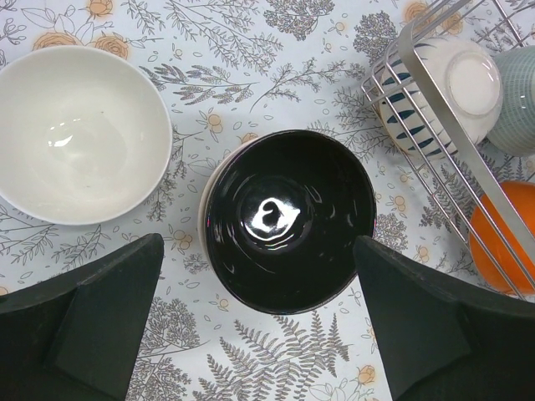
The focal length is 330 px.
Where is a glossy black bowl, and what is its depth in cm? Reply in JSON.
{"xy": [290, 202], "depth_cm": 24.2}
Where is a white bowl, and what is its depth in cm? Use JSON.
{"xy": [86, 131], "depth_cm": 25.5}
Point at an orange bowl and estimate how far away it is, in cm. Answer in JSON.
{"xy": [521, 192], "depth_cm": 30.6}
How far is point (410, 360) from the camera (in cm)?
9.4
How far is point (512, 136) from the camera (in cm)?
30.5
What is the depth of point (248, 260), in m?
0.224
